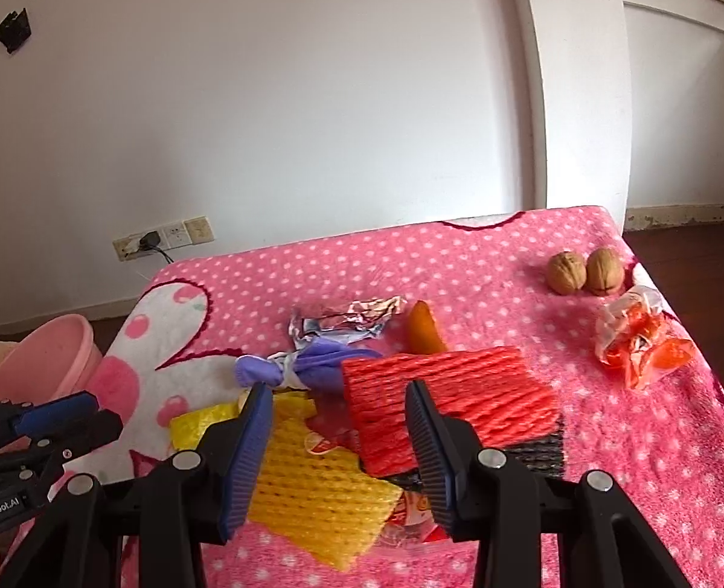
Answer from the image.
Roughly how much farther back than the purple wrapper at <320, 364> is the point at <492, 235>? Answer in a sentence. Seen from the camera, the point at <492, 235> lies further off than the purple wrapper at <320, 364> by about 10.9 cm.
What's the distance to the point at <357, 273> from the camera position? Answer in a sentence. From where the picture was taken, the point at <357, 273> is about 34.1 cm away.
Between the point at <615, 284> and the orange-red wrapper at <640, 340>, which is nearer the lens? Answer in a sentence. Out of the orange-red wrapper at <640, 340> and the point at <615, 284>, closest to the camera is the orange-red wrapper at <640, 340>.
